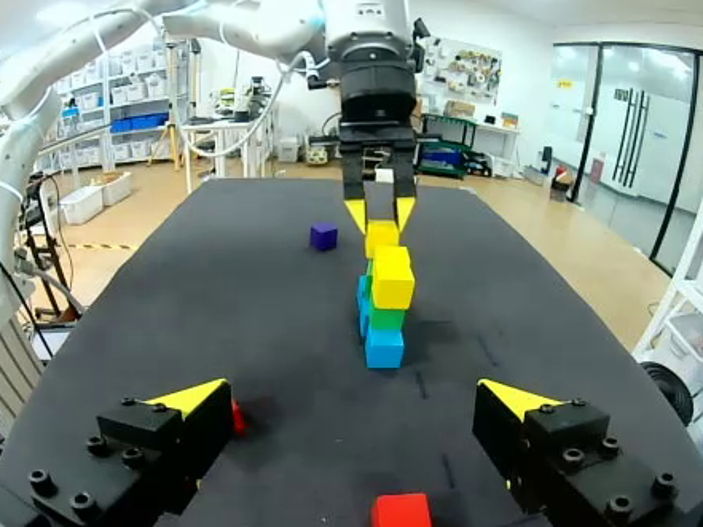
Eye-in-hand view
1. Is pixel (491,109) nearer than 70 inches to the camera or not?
no
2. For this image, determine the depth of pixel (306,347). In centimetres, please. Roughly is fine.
32 centimetres
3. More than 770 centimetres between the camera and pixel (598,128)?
no
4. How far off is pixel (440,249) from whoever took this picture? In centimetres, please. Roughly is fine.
52 centimetres
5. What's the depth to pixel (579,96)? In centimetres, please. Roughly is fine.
333 centimetres
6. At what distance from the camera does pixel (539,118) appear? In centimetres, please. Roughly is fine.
406 centimetres
